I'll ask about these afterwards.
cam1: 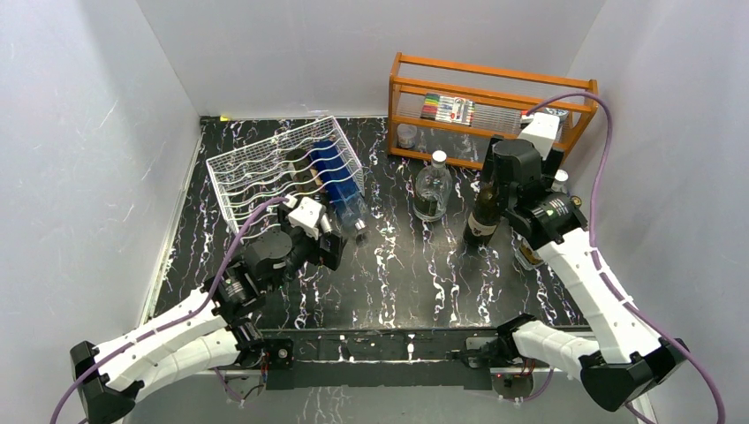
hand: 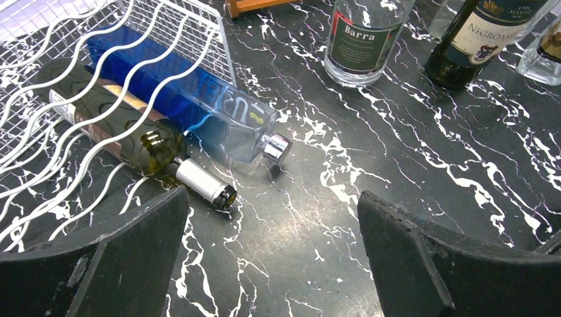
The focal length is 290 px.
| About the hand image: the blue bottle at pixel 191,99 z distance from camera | 335 mm |
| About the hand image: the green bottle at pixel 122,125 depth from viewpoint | 320 mm |
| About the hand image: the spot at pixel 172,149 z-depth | 333 mm |
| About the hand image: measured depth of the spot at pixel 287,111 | 419 mm |
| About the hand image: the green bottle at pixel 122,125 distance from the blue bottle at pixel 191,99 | 82 mm |
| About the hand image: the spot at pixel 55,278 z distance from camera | 60 mm |
